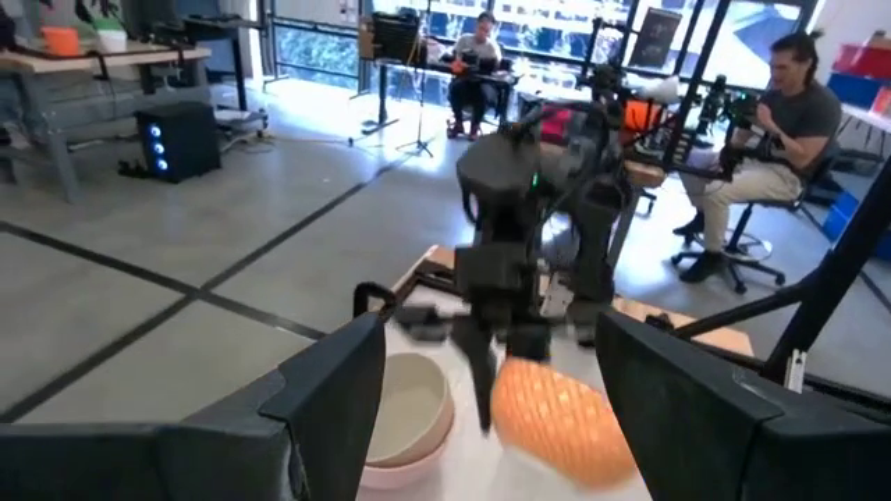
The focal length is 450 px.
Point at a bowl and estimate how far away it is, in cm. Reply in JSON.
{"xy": [415, 411], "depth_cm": 64.1}
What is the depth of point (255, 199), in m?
3.097
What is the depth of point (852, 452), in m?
0.046
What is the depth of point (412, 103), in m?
4.743
